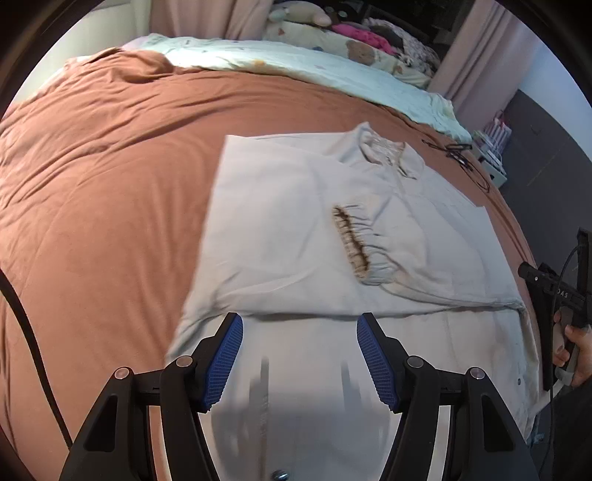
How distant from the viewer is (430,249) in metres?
0.30

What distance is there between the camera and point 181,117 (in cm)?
33.6

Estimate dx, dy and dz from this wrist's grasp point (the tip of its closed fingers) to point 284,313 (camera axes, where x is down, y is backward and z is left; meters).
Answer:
(0.018, -0.072, 0.012)

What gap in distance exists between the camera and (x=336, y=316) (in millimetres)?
215

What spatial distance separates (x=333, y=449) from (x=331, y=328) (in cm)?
11.8

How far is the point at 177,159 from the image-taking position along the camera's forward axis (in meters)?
0.29

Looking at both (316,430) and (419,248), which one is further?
(419,248)

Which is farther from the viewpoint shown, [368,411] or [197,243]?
[197,243]

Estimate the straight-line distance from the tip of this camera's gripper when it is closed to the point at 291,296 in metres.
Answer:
0.07

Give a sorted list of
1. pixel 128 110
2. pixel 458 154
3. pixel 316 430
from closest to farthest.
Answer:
pixel 316 430 < pixel 128 110 < pixel 458 154

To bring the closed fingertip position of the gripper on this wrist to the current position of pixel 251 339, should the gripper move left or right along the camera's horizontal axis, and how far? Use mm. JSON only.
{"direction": "left", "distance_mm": 39}

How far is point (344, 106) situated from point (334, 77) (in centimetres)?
18.3

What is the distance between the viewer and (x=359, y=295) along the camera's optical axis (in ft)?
0.76

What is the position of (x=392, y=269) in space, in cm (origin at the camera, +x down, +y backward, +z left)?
(1.7, -26.2, -11.6)

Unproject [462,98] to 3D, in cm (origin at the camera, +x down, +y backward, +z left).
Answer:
(-101.5, -90.4, -106.5)

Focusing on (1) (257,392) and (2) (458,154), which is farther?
(2) (458,154)

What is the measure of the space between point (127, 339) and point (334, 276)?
0.716 feet

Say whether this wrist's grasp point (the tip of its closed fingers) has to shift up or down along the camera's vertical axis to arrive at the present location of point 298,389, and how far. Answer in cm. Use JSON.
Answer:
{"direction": "down", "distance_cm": 7.6}

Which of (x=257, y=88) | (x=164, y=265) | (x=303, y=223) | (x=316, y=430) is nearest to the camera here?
(x=316, y=430)

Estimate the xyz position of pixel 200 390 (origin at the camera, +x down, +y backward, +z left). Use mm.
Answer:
(45, -62, 33)

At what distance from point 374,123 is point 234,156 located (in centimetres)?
43.8

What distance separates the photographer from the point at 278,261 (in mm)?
225

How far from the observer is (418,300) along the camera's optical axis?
25.1 centimetres

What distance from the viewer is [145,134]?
293mm

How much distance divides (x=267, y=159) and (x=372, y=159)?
0.21 m

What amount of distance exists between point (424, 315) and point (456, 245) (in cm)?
16.7

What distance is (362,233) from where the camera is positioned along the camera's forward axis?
277 millimetres
